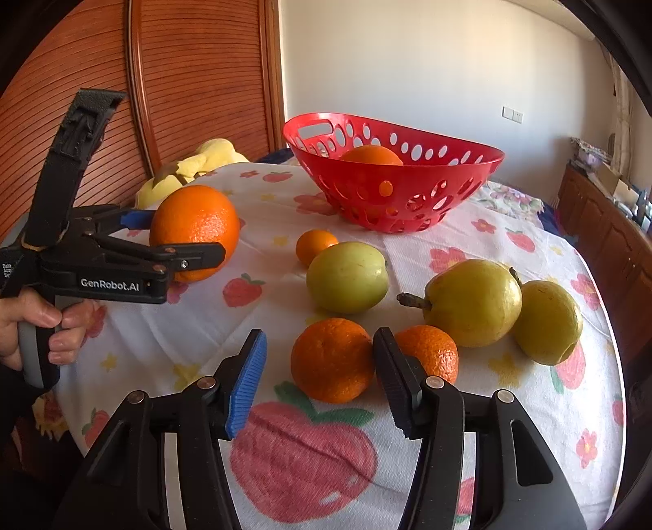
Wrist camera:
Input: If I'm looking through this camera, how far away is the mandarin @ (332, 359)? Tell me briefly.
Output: 0.106 m or so.
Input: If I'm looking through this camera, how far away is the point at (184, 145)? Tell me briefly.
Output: 0.753 m or so.
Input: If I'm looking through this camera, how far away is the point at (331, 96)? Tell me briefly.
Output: 1.758 m or so.
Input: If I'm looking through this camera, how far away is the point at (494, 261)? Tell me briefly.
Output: 0.220 m or so.
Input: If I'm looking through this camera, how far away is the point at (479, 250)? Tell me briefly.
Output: 0.234 m or so.
